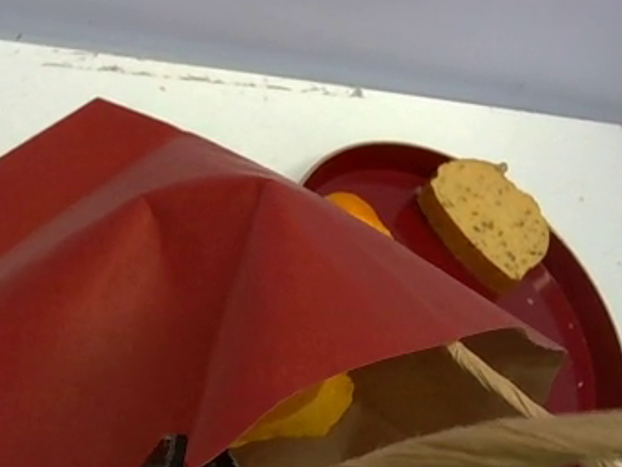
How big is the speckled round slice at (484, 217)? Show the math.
Physical size ≈ 11.1 cm
Edges: (438, 166), (531, 269)
Apparent size = √((531 − 438)² + (269 − 166)²) = 139 px
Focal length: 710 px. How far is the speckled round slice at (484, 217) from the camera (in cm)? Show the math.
Depth = focal length × physical size ÷ apparent size = 710 × 11.1 ÷ 139 = 56.7 cm
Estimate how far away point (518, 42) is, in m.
0.70
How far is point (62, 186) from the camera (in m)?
0.37
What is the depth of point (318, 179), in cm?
53.9
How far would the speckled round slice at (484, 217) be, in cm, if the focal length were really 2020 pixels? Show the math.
Depth = focal length × physical size ÷ apparent size = 2020 × 11.1 ÷ 139 = 161.3 cm
